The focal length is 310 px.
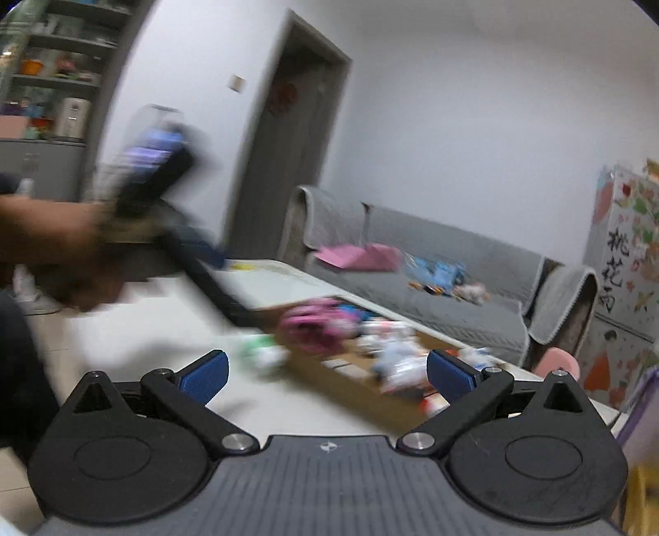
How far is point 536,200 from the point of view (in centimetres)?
153.7

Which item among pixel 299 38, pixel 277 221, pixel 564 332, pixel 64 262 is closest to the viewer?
pixel 64 262

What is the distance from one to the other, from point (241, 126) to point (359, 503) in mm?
1939

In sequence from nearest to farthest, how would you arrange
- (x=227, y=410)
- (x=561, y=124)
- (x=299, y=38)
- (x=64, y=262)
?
(x=64, y=262) < (x=227, y=410) < (x=561, y=124) < (x=299, y=38)

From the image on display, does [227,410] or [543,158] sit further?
[543,158]

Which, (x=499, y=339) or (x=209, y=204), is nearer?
(x=499, y=339)

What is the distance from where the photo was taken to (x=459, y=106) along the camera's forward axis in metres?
1.756

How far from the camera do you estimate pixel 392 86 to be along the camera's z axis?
6.613ft

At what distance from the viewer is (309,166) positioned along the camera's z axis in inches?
93.77

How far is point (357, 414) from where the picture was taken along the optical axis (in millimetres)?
325

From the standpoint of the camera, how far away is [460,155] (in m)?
1.798

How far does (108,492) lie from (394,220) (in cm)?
206.7

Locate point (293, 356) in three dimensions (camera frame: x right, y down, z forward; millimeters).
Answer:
(-42, 92, 371)

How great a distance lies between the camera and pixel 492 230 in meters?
1.714

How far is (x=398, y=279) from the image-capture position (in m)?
1.521

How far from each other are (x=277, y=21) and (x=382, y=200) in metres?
1.484

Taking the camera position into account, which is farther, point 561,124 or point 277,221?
point 277,221

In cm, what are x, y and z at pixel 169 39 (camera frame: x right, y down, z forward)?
(-81.2, -123.6, 104.2)

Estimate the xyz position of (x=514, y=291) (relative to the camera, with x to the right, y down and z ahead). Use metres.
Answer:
(1.054, 0.057, 1.514)

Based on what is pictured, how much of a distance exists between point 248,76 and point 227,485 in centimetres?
198.1

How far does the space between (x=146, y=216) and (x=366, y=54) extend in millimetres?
2728

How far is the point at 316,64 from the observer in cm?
220.5

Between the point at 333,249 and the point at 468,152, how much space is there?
1135 millimetres
